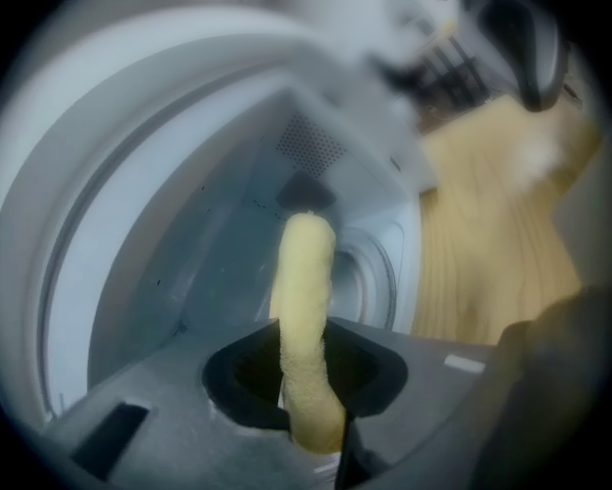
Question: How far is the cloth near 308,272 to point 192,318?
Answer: Straight line: 11.1 inches.

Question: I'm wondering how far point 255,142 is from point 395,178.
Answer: Straight line: 6.1 inches.

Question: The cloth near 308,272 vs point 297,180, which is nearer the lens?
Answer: That would be the cloth near 308,272.

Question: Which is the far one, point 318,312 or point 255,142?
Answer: Probably point 255,142.

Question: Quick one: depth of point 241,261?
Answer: Estimated at 12.1 inches.

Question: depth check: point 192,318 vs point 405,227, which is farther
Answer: Point 192,318 is further away.

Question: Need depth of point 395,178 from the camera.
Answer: Point 395,178 sits about 5.5 inches away.

